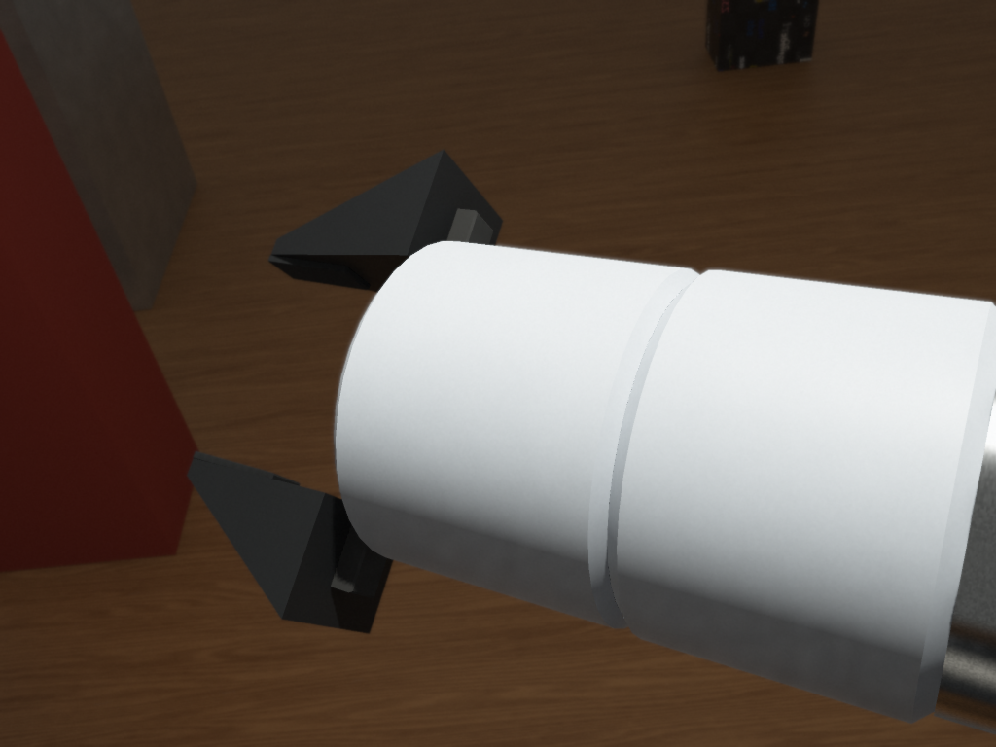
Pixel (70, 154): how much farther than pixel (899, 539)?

65.2in, approximately.

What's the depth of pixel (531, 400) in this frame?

It's roughly 6.5in from the lens.

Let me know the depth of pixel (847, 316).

I'd estimate 6.1in.

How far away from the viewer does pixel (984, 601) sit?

It's about 5.3in away.

